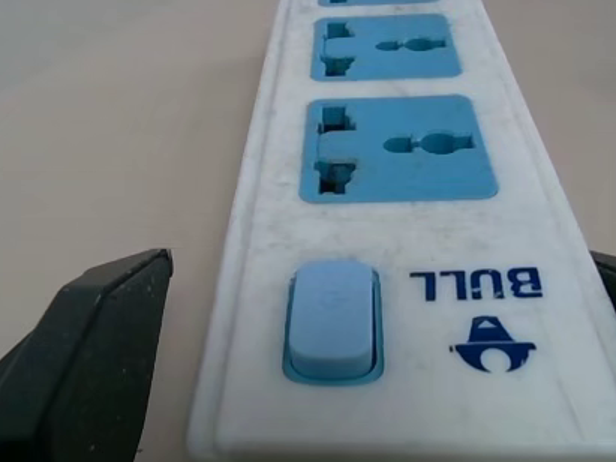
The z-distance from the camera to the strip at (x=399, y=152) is 113 millimeters.
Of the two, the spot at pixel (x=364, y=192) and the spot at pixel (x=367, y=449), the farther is the spot at pixel (x=364, y=192).
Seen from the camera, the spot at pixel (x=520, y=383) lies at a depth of 70 millimeters.
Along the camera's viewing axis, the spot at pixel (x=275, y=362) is 74 millimeters out.
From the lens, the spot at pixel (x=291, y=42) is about 144 millimeters away.
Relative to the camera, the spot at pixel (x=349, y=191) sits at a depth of 99 millimeters.
